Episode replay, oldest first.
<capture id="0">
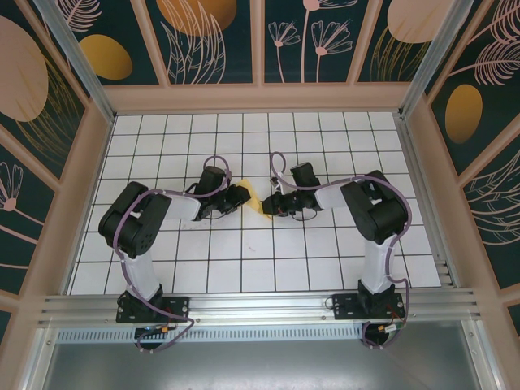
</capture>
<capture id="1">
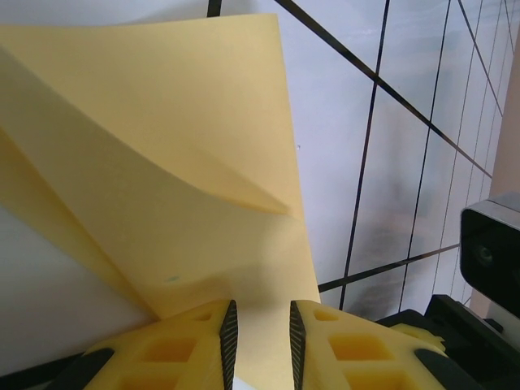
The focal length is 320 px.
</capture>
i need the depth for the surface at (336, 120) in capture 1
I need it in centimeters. 13.3 cm.
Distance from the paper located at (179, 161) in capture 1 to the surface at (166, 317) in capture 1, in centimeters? 3.9 cm.
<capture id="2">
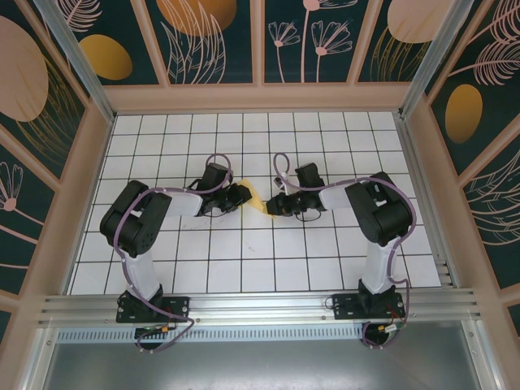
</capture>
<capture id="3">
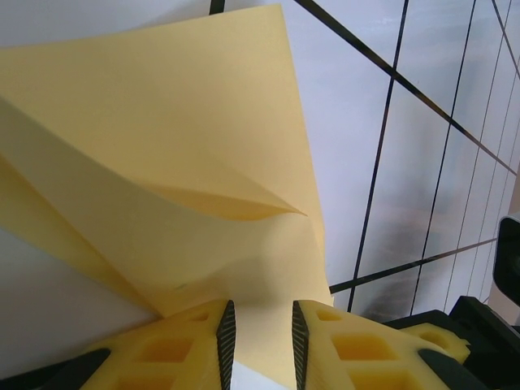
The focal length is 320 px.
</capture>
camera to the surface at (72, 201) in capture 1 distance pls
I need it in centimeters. 6.3 cm.
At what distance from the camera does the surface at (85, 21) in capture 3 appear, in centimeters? 5.8 cm.
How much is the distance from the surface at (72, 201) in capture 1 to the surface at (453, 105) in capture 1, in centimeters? 30.4 cm.
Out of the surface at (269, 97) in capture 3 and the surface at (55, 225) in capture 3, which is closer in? The surface at (55, 225) in capture 3.
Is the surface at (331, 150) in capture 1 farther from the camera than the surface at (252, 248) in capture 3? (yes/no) Yes.
